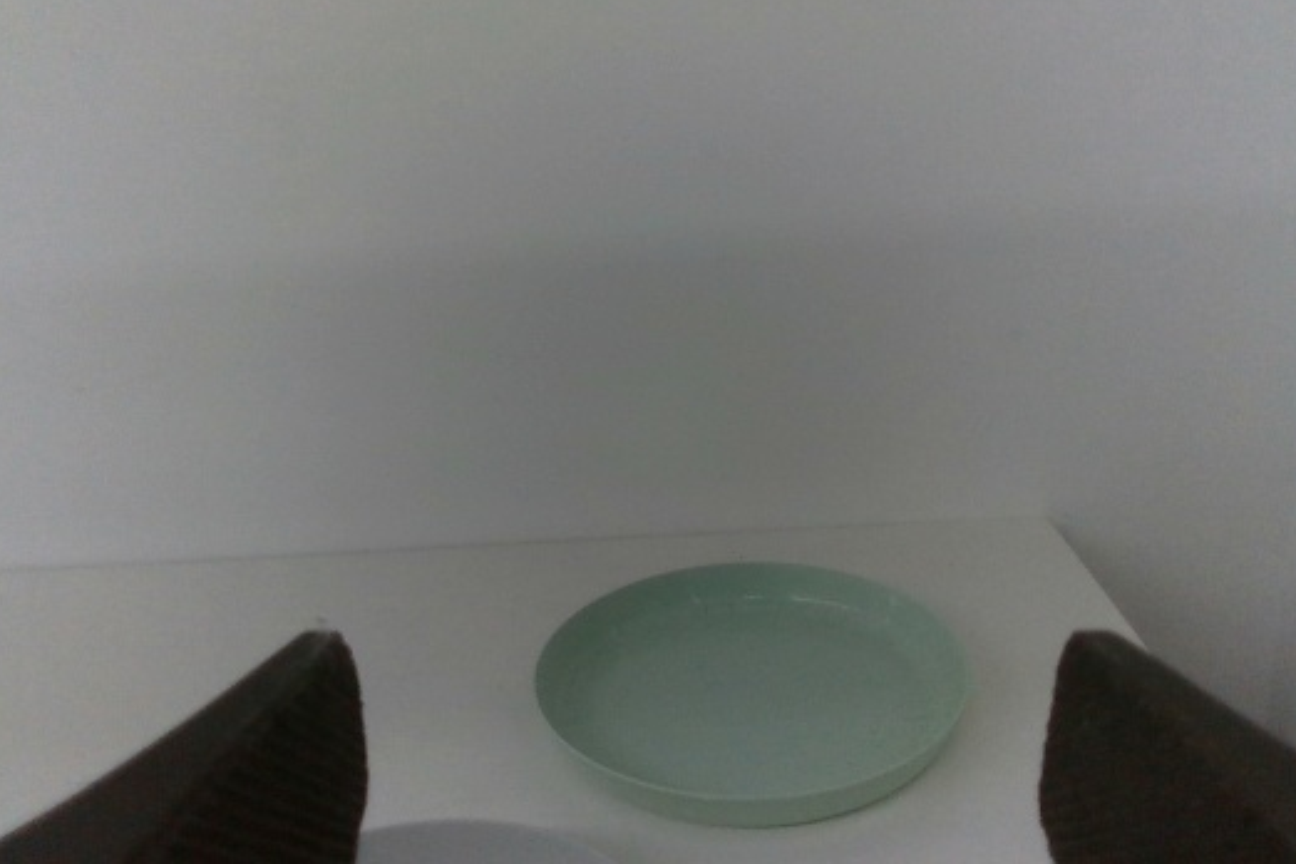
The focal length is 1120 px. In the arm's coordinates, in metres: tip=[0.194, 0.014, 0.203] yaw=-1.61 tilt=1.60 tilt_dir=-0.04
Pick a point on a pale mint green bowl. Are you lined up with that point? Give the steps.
Pale mint green bowl: pixel (756, 681)
Where the gripper would land if lowered straight down: below the picture
Error right in the picture ≈ 0.033 m
Error up in the picture ≈ 0.334 m
Picture right, in the arm's axes = (cos(yaw), sin(yaw)) = (cos(-1.61), sin(-1.61)) = (-0.039, -0.999)
Picture up, in the arm's axes = (-sin(yaw), cos(yaw)) = (0.999, -0.039)
Move = error right × picture right + error up × picture up = 0.033 × (-0.039, -0.999) + 0.334 × (0.999, -0.039) = (0.332, -0.046) m
New position = tip + move = (0.194, 0.014) + (0.332, -0.046) = (0.526, -0.032) m
Length of the move = √(0.332² + (-0.046)²) = 0.335 m
Lined up (within 0.02 m)? 0.335 ≥ 0.02, so no
